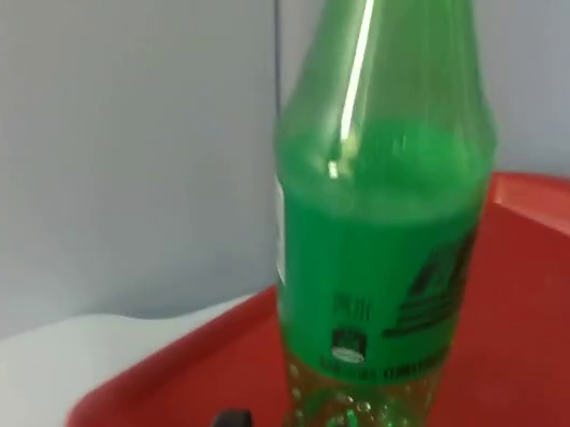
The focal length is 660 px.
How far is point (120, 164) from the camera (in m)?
0.341
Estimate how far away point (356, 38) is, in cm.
16.1
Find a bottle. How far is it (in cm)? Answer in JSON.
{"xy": [386, 139], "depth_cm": 16.6}
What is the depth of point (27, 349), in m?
0.364
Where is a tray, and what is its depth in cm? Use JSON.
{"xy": [522, 422], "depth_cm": 31.8}
